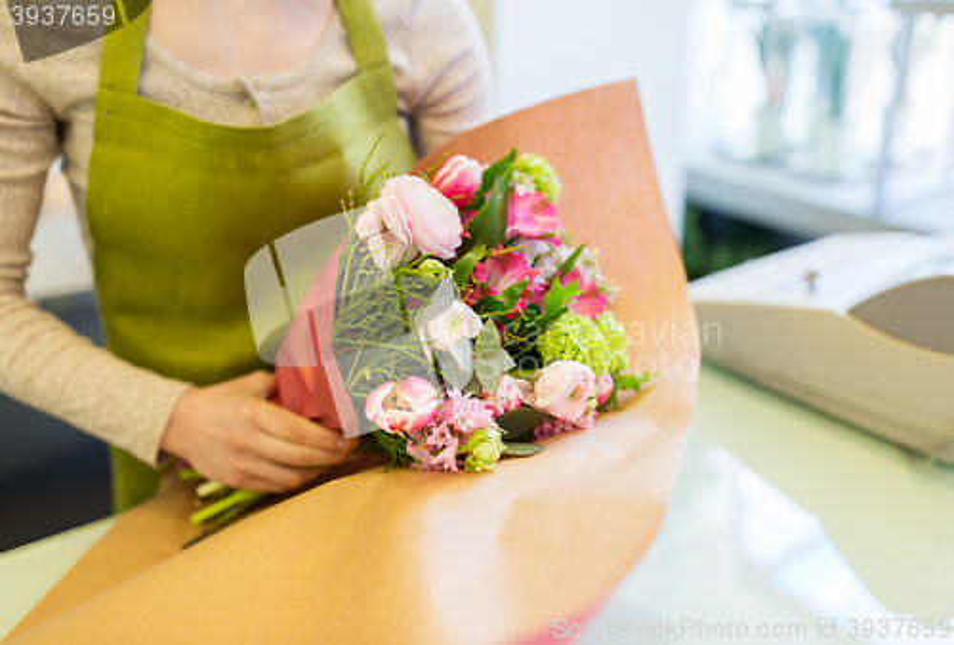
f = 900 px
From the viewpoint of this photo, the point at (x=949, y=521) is 85 centimeters away.
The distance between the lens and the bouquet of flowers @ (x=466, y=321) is 67 centimeters.
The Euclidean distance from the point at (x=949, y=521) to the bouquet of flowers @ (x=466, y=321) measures 52 centimeters.
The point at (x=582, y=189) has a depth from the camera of 89 centimeters.
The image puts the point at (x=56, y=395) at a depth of 91 centimeters.
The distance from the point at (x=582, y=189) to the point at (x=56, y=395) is 57 centimeters.
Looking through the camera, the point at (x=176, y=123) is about 90 centimeters away.
